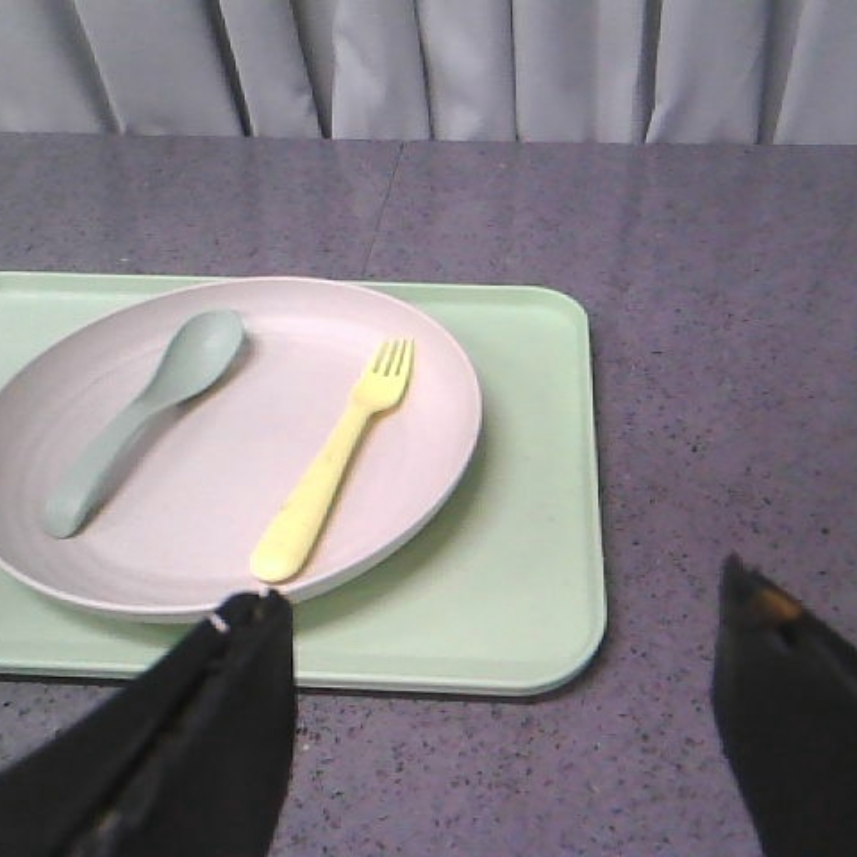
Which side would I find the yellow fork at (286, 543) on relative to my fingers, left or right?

Left.

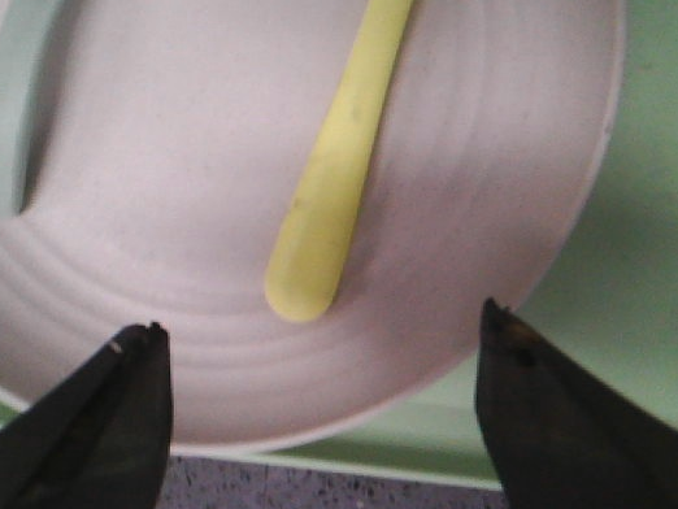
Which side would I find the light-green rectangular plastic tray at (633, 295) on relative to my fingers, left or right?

Right.

